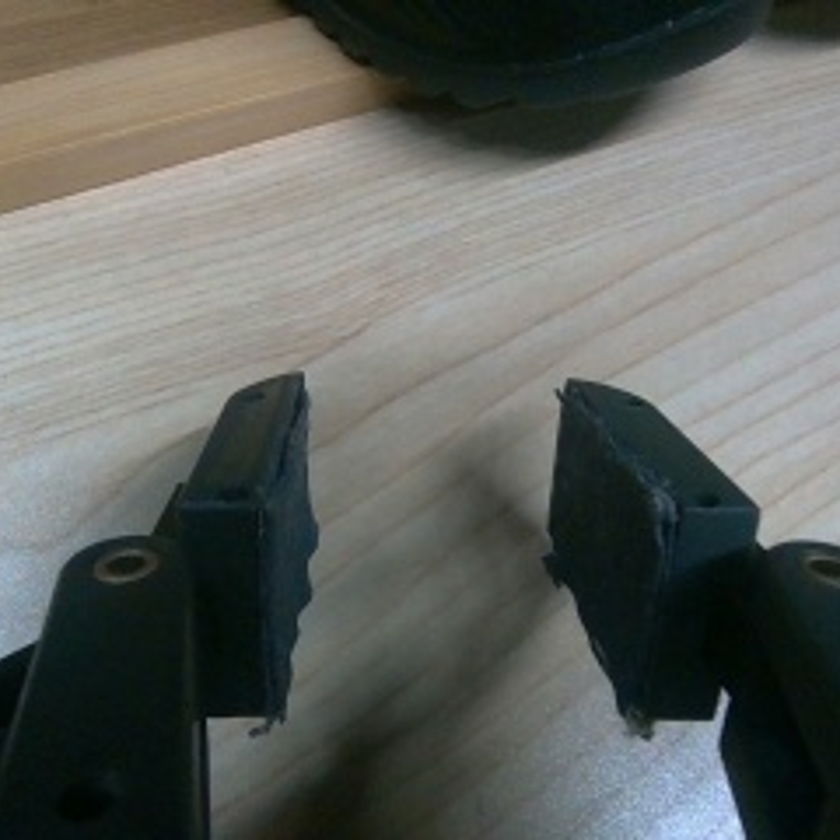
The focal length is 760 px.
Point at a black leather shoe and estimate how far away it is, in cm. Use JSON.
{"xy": [484, 50], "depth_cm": 12.6}
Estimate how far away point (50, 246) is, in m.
0.131
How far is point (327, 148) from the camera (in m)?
0.148
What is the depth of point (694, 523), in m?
0.068
